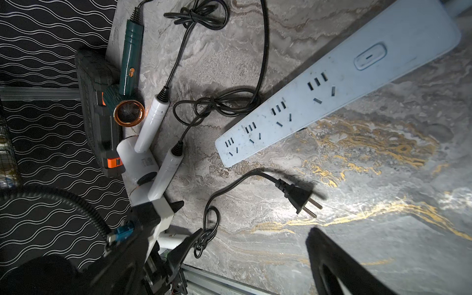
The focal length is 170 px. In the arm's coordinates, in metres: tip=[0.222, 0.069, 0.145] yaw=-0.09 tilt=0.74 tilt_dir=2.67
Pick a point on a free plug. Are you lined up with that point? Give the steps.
Free plug: at (298, 198)
Where the gripper would land, going straight down: (304, 171)
Offset right in the picture ≈ -0.002 m
Offset up in the picture ≈ -0.029 m
Picture right, in the arm's axes = (cos(yaw), sin(yaw)) = (cos(-0.09), sin(-0.09)) = (0.996, -0.090)
Picture up, in the arm's axes = (-sin(yaw), cos(yaw)) = (0.090, 0.996)
Move = offset right * picture right + offset up * picture up = -0.002 * (0.996, -0.090) + (-0.029) * (0.090, 0.996) = (-0.005, -0.029) m
Goal = tip + move = (0.222, 0.069) + (-0.005, -0.029) = (0.217, 0.040) m
Length of the move = sqrt((-0.005)^2 + (-0.029)^2) = 0.029 m
Lined up (within 0.02 m)? 0.029 >= 0.02, so no
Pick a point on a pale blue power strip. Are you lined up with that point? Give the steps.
Pale blue power strip: at (332, 83)
Where the gripper would land, going straight down: (304, 171)
Offset right in the picture ≈ 0.023 m
Offset up in the picture ≈ 0.087 m
Picture right, in the arm's axes = (cos(yaw), sin(yaw)) = (cos(-0.09), sin(-0.09)) = (0.996, -0.090)
Picture up, in the arm's axes = (-sin(yaw), cos(yaw)) = (0.090, 0.996)
Move = offset right * picture right + offset up * picture up = 0.023 * (0.996, -0.090) + 0.087 * (0.090, 0.996) = (0.031, 0.085) m
Goal = tip + move = (0.222, 0.069) + (0.031, 0.085) = (0.253, 0.154) m
Length of the move = sqrt(0.031^2 + 0.085^2) = 0.090 m
Lined up (within 0.02 m)? 0.090 >= 0.02, so no
